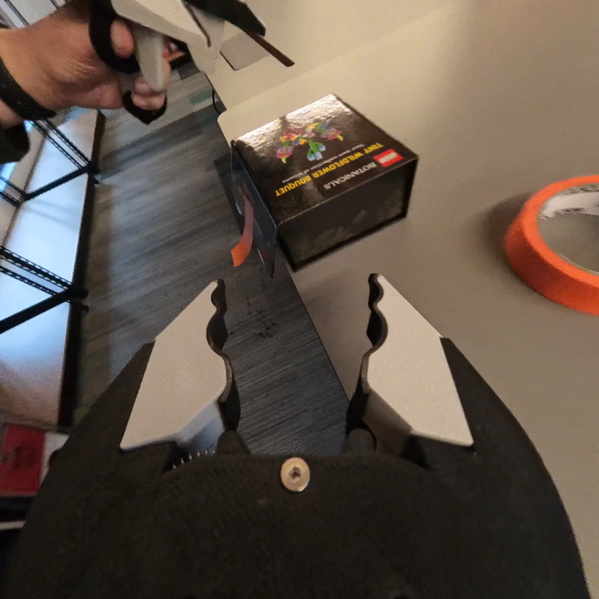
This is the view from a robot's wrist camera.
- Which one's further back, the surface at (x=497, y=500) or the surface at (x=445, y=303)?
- The surface at (x=445, y=303)
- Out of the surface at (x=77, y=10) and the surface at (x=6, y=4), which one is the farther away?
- The surface at (x=6, y=4)
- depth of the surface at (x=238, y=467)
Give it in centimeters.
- About 5.1 cm
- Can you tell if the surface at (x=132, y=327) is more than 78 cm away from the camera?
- Yes
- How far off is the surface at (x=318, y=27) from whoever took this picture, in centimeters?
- About 61.5 cm
